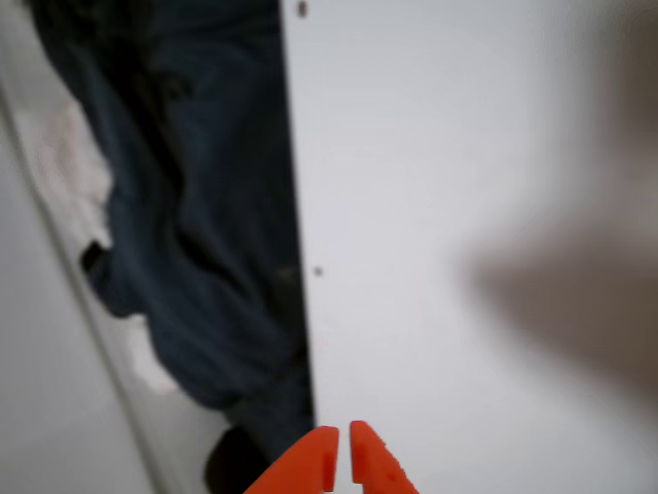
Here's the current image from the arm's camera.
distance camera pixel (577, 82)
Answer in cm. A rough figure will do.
10 centimetres.
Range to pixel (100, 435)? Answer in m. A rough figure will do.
1.17 metres.
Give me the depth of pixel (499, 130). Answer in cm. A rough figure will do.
13 centimetres.
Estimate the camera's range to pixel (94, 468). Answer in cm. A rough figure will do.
114 centimetres.
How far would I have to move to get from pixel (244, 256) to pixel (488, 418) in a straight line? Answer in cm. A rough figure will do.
32 centimetres.
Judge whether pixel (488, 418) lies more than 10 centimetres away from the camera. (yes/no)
Yes.
